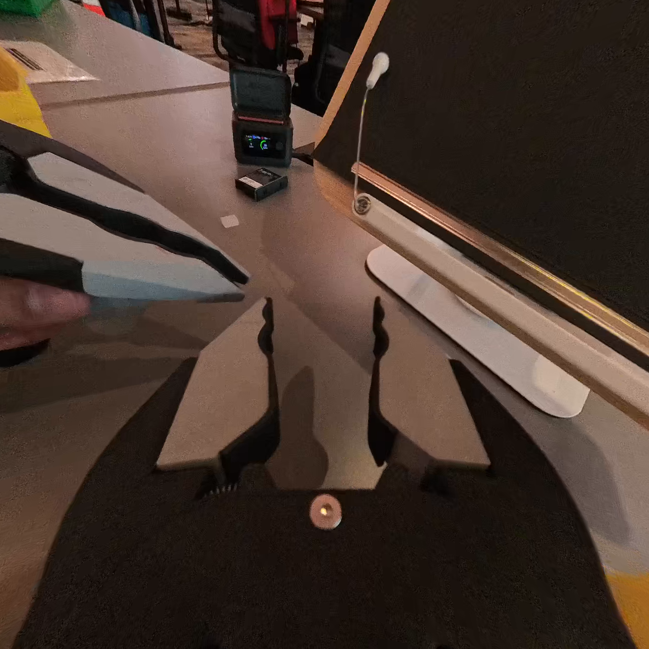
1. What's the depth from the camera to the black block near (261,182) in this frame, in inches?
12.9 in
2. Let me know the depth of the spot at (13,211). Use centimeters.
9.6 cm
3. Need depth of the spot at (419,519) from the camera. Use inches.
1.9 in
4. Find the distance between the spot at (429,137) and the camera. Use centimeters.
16.7 cm
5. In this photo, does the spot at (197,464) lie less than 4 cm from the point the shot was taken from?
No
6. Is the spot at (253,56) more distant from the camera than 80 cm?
Yes
